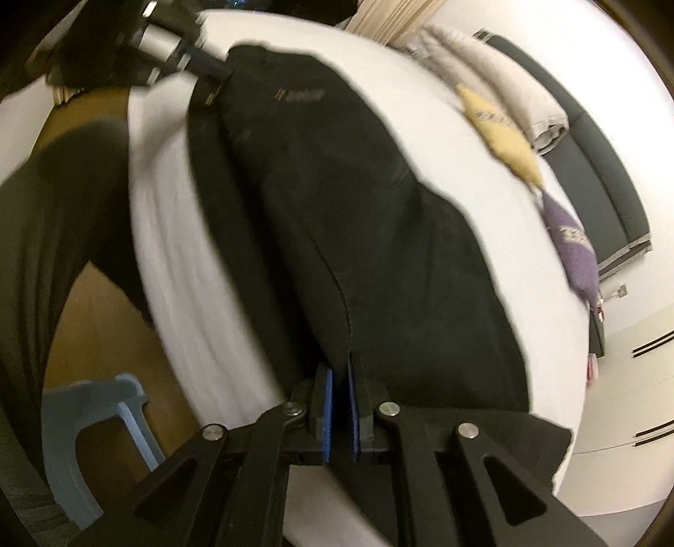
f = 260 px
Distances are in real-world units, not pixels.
* **d(the point at [190, 173], the point at [278, 116]):** 7.0 cm
* **the point at [502, 189] observed depth:** 53.5 cm
* **the point at [277, 442]–the point at [268, 240] distance:** 9.5 cm
* **farther item, the point at [381, 107] vs the point at [277, 442]:** The point at [381, 107]
* **camera depth of the point at [190, 173]:** 12.9 cm
* **the point at [278, 116] z-depth:** 14.6 cm
